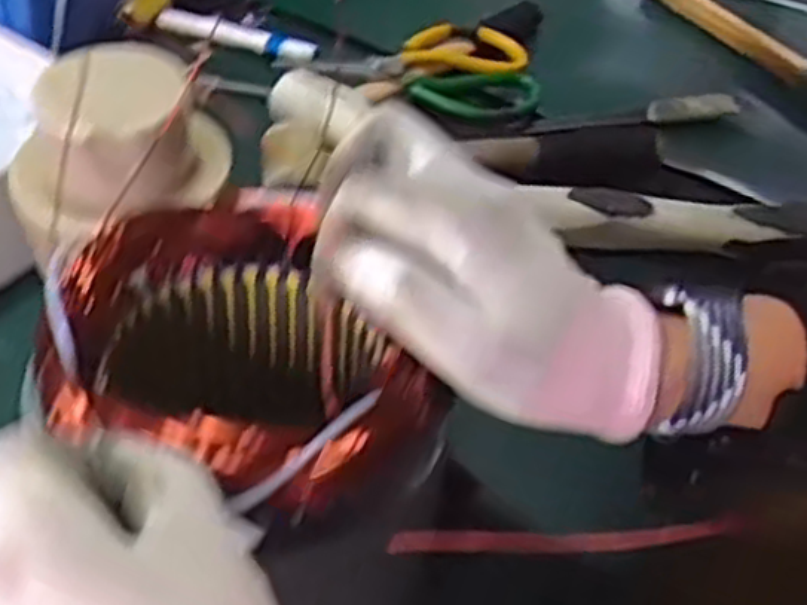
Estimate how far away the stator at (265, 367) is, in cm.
38.0
